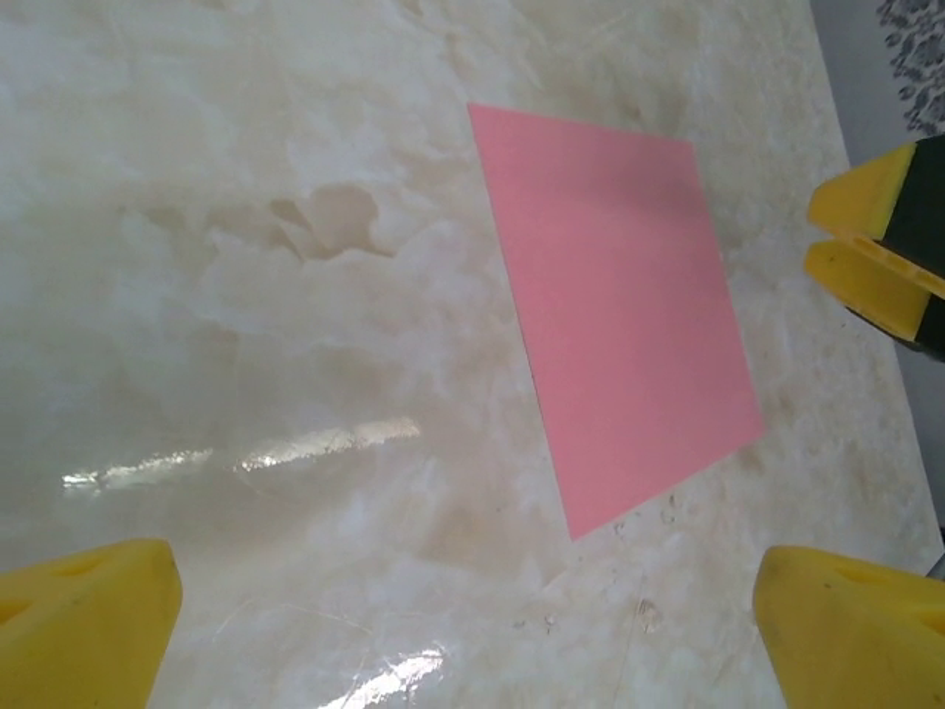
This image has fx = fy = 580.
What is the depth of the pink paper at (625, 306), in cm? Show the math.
True size ≈ 18.8 cm
Edge pixels: (582, 124), (668, 486)
Size in pixels = √((668 - 582)² + (486 - 124)²) = 372 px
Distance = focal length × true size / size in pixels = 580 × 18.8 / 372 = 29.3 cm
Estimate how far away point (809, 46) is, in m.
0.566
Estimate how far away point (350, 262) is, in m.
0.197
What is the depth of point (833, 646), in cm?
7.6
